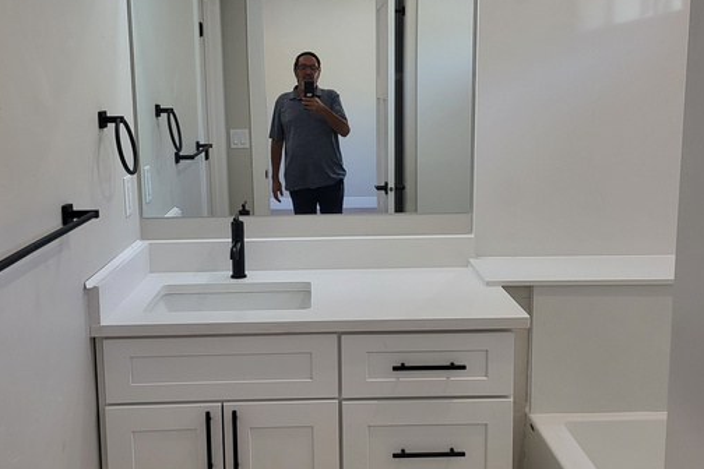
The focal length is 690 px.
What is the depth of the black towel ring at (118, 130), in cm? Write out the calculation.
Edges: (99, 111), (136, 173)
True size: about 20.0 cm
Size in the image = sqrt((136 - 99)^2 + (173 - 111)^2) = 72 px
Depth = focal length * true size / size in the image = 690 * 20.0 / 72 = 191.7 cm
